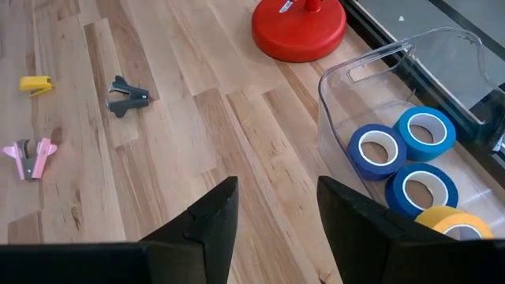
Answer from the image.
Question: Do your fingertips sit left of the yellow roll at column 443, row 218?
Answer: yes

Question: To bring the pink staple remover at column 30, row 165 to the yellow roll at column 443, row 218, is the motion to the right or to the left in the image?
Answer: right

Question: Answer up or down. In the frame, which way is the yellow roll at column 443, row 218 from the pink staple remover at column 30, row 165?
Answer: down

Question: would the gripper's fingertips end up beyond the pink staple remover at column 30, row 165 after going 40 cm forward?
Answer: yes

